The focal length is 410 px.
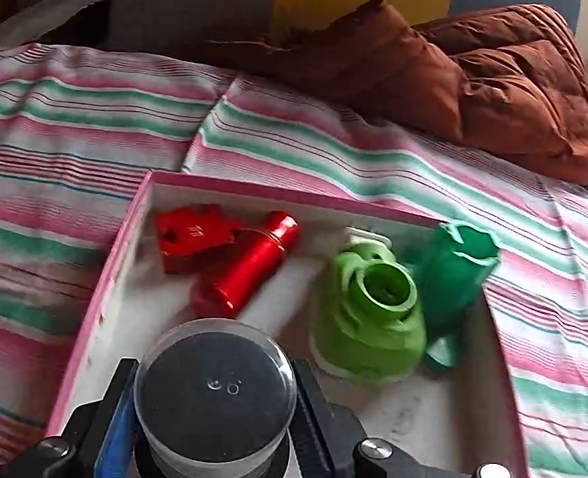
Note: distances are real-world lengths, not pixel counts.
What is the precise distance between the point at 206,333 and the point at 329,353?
73 millimetres

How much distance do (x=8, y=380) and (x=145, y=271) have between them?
8.9 cm

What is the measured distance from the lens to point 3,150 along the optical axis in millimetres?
248

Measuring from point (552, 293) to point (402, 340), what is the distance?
0.199 m

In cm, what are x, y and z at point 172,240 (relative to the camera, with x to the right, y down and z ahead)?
(-6.3, 0.1, 20.7)

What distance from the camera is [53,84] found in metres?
0.320

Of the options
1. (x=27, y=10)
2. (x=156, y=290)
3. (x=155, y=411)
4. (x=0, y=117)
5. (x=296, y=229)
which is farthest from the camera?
(x=27, y=10)

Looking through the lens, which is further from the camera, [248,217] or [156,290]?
[248,217]

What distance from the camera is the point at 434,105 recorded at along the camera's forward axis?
1.192 feet

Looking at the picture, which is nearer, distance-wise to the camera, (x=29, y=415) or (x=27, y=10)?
(x=29, y=415)

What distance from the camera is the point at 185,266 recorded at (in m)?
0.202

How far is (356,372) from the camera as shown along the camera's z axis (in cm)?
16.7

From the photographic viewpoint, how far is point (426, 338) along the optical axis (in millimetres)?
201

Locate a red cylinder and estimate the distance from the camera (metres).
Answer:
(250, 267), 0.191 metres

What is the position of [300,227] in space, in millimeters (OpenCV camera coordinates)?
(4, -6, 230)

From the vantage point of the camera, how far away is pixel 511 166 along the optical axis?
40.4 centimetres

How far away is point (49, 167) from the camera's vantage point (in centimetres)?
24.5

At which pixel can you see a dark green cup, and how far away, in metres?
(458, 267), 0.183 metres

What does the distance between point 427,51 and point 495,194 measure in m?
0.144

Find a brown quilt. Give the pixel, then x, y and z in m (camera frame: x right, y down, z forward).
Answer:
(458, 79), at (0.179, -0.166, 0.389)

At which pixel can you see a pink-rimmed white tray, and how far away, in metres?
(115, 274), 0.172 metres
